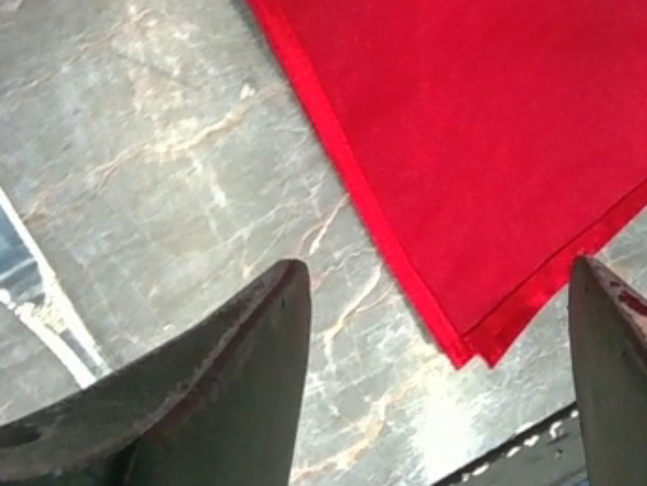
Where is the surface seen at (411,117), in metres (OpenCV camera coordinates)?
(0.032, -0.045, 0.287)

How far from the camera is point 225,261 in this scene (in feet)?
0.913

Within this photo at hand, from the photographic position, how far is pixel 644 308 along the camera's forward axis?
111 millimetres

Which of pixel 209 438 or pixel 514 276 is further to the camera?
pixel 514 276

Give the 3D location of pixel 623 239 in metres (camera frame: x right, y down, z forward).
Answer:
(0.148, -0.001, 0.383)

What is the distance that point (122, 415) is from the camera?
0.280 ft

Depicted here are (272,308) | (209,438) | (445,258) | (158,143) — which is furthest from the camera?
(445,258)

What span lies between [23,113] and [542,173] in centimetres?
20.2

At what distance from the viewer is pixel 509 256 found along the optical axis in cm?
34.4

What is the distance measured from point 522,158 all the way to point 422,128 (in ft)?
0.182

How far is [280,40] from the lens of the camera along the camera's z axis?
0.813 ft

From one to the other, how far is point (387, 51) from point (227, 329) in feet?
0.586

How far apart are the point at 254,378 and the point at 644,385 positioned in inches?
1.94

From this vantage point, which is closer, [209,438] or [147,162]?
[209,438]

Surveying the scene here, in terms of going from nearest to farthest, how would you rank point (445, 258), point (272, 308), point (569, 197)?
point (272, 308) < point (445, 258) < point (569, 197)

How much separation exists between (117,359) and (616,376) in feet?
0.650

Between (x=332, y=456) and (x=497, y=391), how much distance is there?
3.49 inches

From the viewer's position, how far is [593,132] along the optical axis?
1.107 ft

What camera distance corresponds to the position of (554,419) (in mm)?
420

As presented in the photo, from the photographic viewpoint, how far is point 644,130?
0.354 metres

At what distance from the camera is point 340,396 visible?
0.332 metres

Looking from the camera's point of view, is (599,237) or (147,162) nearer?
(147,162)

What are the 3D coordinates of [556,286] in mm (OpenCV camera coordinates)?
(108, 20, 366)
